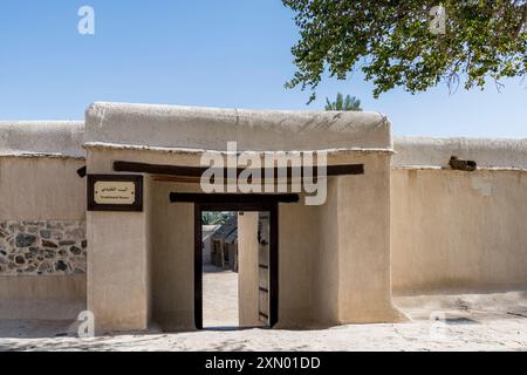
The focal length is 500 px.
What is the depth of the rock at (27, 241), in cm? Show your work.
Edges: (15, 239), (36, 241)
Actual span: about 34.1 cm
Span in the image = sqrt((36 - 15)^2 + (241 - 239)^2) = 21 px
Depth = focal length * actual span / span in the image = 500 * 34.1 / 21 = 811.9 cm
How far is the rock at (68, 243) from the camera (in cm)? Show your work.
Edges: (58, 243), (75, 243)
Actual span: about 28.2 cm
Span in the image = 75 - 58 = 17 px
Depth = focal length * actual span / span in the image = 500 * 28.2 / 17 = 829.4 cm
